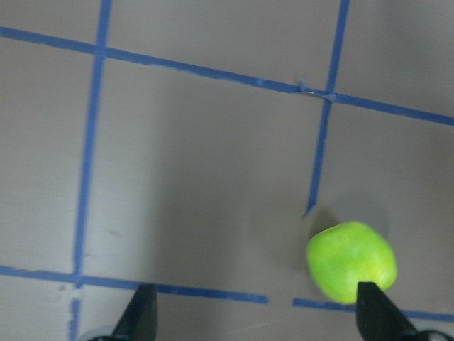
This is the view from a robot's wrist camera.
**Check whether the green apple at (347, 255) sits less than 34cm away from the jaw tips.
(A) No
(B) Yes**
(B)

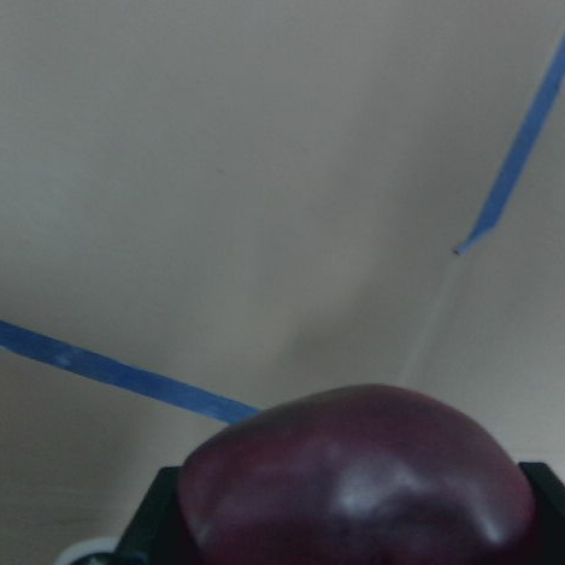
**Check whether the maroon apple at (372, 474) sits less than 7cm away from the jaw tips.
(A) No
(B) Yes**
(B)

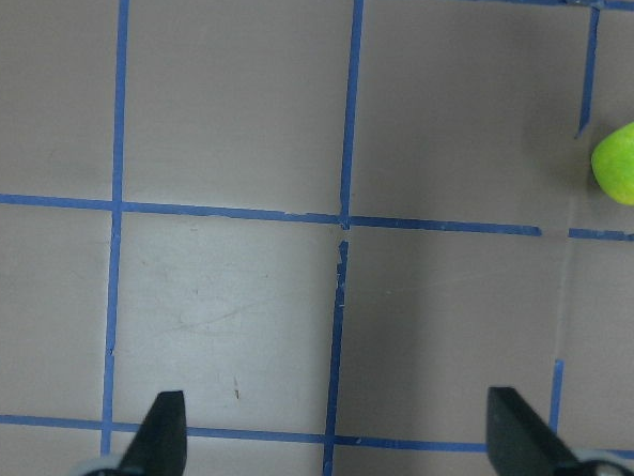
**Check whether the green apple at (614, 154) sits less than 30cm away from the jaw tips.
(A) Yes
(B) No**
(B)

